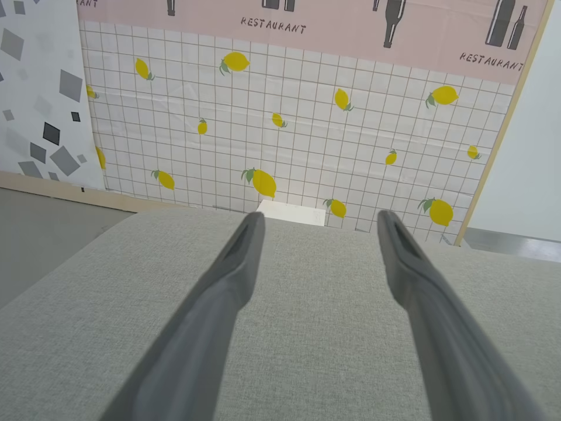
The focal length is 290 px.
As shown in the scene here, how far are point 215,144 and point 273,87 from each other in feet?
0.83

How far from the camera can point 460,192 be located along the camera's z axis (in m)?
0.82

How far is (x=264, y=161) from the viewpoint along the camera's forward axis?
0.90 m

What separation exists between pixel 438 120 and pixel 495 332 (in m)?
0.65

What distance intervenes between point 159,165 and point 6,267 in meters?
0.48

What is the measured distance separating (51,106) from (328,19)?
34.99 inches

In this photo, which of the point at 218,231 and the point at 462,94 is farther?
the point at 462,94

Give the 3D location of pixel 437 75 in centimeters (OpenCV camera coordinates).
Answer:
(40.9, -35.5, 70.1)

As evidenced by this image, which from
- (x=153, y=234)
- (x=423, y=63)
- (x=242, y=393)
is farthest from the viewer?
(x=423, y=63)

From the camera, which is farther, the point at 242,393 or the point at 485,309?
the point at 485,309

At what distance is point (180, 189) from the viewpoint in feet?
3.28

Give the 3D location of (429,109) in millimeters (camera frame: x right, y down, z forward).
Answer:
(406, -277, 742)

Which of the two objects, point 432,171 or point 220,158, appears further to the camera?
point 220,158

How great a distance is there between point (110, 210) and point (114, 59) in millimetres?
517

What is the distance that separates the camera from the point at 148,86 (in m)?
0.86

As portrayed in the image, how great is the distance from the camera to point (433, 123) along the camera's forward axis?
0.75 metres

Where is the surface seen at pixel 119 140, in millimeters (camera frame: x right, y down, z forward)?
(-515, -225, 957)

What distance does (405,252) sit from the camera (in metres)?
0.09

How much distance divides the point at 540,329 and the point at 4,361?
1.557 feet

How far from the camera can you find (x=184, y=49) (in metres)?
0.80

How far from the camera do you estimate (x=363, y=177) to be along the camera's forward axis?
862mm

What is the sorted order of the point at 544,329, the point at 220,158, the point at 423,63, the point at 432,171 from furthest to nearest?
the point at 220,158 → the point at 432,171 → the point at 423,63 → the point at 544,329

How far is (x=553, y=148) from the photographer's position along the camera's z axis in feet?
2.83
